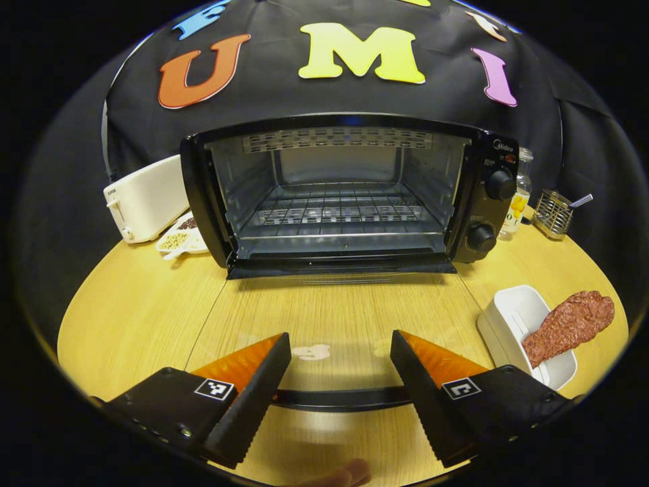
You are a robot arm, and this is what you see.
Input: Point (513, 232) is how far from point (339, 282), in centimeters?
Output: Approximately 30.9 cm.
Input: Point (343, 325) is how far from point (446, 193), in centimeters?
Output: Approximately 18.3 cm.
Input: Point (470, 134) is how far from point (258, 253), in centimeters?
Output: Approximately 24.8 cm.
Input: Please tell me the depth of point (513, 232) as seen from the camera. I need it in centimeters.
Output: Approximately 26.0 cm.
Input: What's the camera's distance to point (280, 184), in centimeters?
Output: Approximately 37.4 cm.
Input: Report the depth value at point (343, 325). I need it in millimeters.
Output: Approximately 186 mm.
